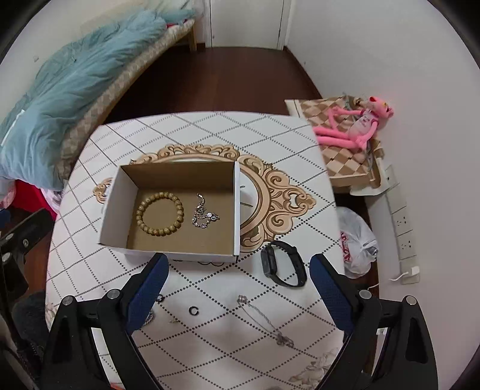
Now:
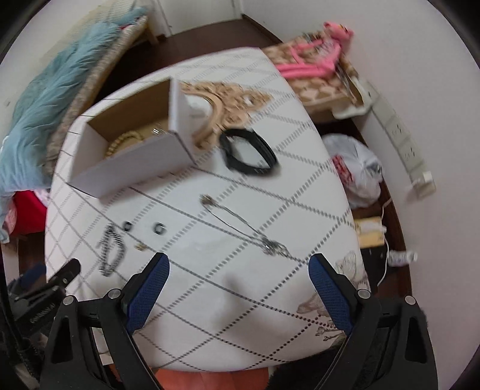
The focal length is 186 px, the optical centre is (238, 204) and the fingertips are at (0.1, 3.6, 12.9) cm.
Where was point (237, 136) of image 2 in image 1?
[278, 246]
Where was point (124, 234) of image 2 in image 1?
[155, 303]
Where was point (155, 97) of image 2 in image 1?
[208, 174]
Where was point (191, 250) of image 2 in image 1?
[220, 333]
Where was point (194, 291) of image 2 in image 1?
[216, 361]
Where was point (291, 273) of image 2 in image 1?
[291, 358]
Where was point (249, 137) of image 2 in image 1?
[290, 252]
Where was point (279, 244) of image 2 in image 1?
[289, 339]
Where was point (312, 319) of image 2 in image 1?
[297, 385]
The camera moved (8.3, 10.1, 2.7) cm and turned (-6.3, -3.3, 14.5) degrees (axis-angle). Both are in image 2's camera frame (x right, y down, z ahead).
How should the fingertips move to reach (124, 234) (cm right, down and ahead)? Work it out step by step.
In image 1: (155, 303)
Lens distortion: too large to triangulate
Depth ≈ 21.5 cm
Right of the camera ≈ -15.5 cm
Down from the camera ≈ 4.1 cm
From the fingertips = (right, down, depth) - fingertips = (-15.5, 4.1, 21.5) - (0.1, 3.6, 12.9) = (-15.6, 0.5, 8.6) cm
Between the fingers? no
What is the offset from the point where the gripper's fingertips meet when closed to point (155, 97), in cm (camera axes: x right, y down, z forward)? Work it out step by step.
In image 1: (208, 174)
Lens distortion: too large to triangulate
Depth ≈ 22.8 cm
Right of the camera ≈ -12.7 cm
Down from the camera ≈ -16.2 cm
From the fingertips = (right, down, depth) - fingertips = (-12.7, -16.2, 22.8) - (0.1, 3.6, 12.9) = (-12.8, -19.8, 9.9) cm
Between the fingers? no
